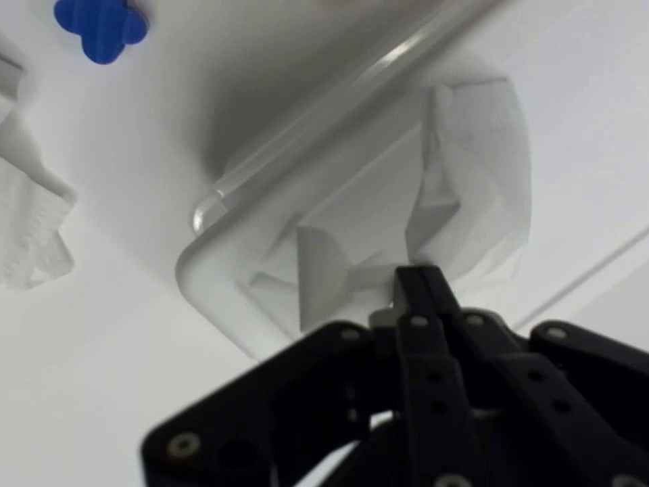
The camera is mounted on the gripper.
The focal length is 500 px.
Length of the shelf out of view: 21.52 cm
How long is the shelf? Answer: The shelf is 21.52 cm long.
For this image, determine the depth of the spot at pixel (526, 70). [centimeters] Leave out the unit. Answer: 24.9
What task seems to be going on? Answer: A gripper seems to be moving a white tissue into or out of a clear plastic container.
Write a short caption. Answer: A black gripper holds a crumpled white tissue over a clear container on a white surface.
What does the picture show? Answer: A black gripper is at a crumpled white tissue by a clear plastic container, with a blue lobed object and more white tissue nearby on a white surface.
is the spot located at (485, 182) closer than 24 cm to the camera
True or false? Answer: True.
